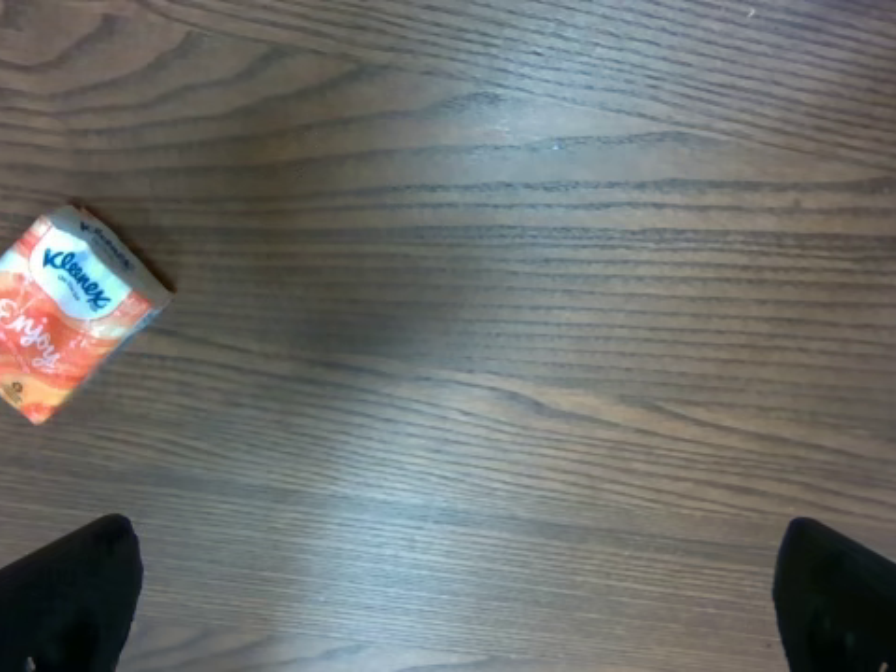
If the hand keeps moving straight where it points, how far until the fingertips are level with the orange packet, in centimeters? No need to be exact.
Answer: 14 cm
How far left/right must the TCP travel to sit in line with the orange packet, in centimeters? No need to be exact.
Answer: 15 cm left
